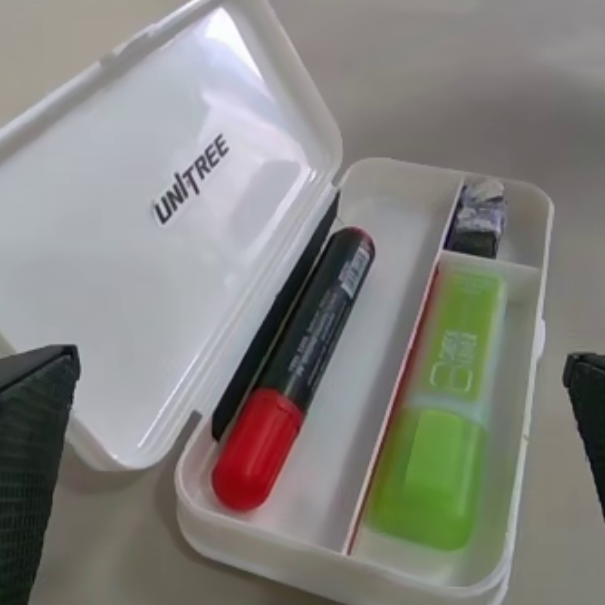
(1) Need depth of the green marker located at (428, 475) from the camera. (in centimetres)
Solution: 18.0 cm from the camera.
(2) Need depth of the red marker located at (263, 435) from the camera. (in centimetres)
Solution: 19.2 cm from the camera.
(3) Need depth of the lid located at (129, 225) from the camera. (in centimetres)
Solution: 20.7 cm from the camera.
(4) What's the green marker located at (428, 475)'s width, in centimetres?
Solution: 2.4 cm or so.
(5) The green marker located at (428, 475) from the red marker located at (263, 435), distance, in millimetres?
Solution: The distance is about 44 mm.
